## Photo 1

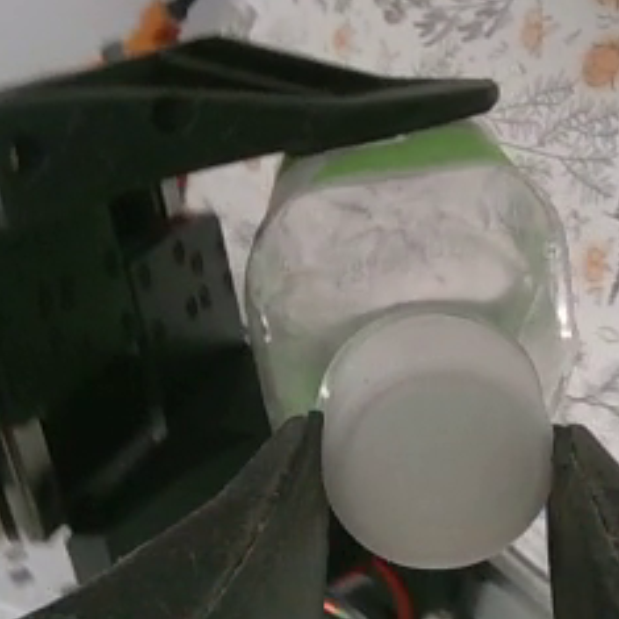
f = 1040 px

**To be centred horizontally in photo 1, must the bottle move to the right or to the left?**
left

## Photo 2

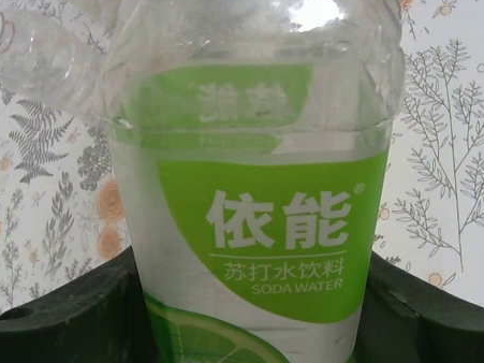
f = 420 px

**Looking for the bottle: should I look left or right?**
left

